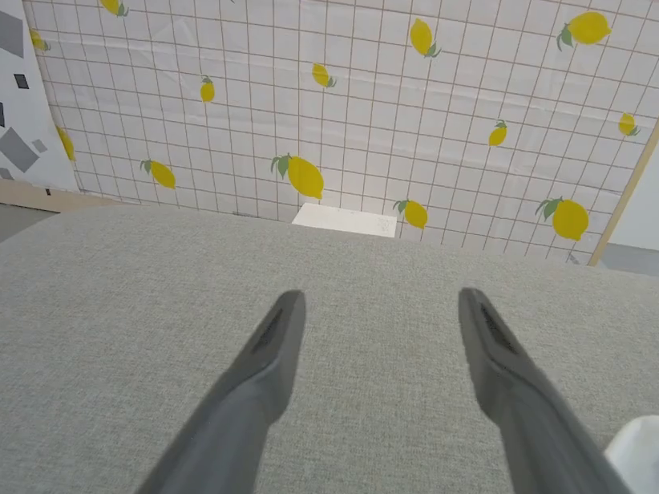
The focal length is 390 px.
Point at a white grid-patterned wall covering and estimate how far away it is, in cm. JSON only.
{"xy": [390, 115], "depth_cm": 78.8}
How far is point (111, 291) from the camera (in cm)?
27.8
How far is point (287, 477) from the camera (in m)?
0.179
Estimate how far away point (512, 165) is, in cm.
81.3
